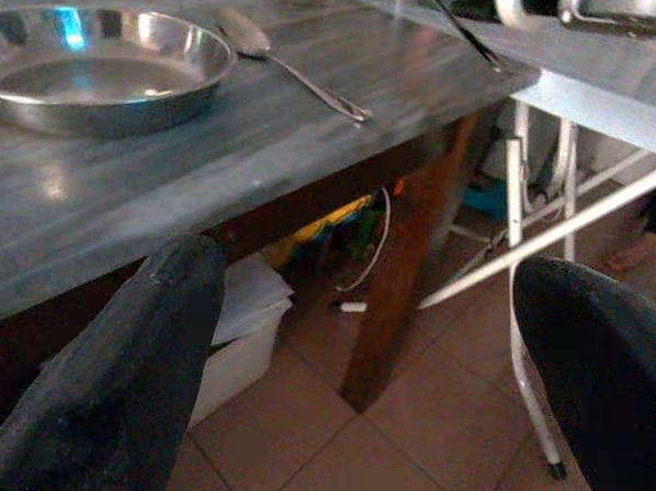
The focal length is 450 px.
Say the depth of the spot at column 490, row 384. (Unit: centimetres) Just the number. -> 101.6
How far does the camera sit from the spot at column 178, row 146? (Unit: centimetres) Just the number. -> 27.3
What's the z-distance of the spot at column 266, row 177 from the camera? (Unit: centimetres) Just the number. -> 26.8
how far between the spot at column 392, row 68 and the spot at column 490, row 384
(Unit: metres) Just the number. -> 0.815
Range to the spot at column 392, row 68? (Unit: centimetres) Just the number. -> 43.6
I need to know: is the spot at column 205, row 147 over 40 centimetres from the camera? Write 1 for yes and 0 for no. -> 0
